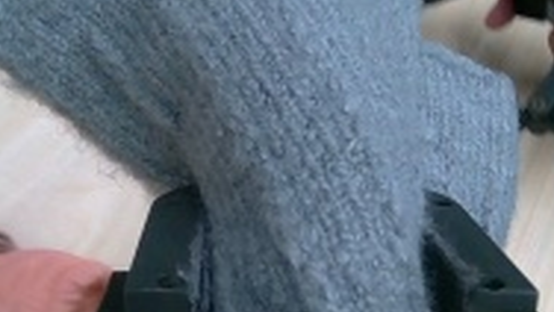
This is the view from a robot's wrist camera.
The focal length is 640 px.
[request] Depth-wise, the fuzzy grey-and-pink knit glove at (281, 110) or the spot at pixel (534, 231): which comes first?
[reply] the fuzzy grey-and-pink knit glove at (281, 110)
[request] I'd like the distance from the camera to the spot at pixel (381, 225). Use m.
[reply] about 0.08 meters
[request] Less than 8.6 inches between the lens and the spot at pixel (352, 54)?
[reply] yep
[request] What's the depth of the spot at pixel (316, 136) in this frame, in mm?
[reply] about 85 millimeters
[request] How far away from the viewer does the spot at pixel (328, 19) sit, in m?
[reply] about 0.10 meters
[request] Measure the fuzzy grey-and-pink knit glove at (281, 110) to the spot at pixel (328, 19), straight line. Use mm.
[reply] about 18 millimeters
